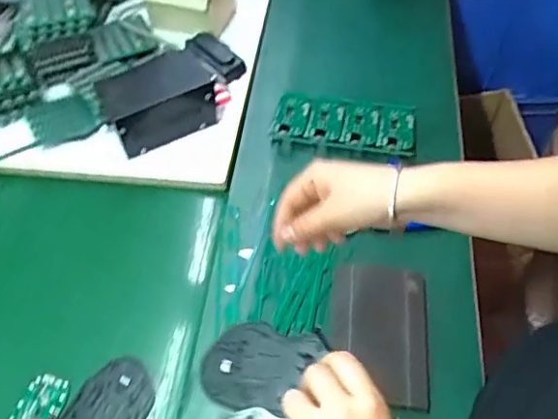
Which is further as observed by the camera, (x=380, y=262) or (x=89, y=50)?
(x=89, y=50)

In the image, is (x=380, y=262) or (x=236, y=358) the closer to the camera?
(x=236, y=358)

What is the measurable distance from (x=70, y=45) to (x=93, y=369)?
45.1 cm

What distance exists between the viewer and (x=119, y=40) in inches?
31.80

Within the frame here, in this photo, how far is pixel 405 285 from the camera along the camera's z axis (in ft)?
2.034

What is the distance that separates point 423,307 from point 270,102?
34.9cm

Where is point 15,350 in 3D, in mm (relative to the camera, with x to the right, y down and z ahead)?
(-359, 193, 765)

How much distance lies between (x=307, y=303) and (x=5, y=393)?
45.4 cm

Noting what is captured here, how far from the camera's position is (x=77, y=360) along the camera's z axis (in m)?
0.796

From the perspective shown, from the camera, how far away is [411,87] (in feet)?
3.792

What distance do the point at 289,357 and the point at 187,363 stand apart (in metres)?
0.176

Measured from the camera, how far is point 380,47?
1082 millimetres

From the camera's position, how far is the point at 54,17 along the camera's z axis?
72.9 cm

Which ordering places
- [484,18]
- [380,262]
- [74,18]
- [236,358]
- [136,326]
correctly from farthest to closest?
1. [484,18]
2. [136,326]
3. [74,18]
4. [380,262]
5. [236,358]

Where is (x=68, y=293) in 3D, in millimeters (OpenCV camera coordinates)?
(-295, 118, 785)

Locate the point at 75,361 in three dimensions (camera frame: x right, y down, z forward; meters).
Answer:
(-0.289, 0.216, 0.796)

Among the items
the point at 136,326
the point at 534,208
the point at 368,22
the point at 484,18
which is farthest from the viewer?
the point at 484,18

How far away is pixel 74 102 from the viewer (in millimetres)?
766

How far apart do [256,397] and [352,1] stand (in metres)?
0.801

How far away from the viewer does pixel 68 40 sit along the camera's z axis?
74.9 cm

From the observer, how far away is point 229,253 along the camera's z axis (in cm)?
64.7

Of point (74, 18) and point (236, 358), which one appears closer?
point (236, 358)

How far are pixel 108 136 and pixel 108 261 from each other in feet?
0.574
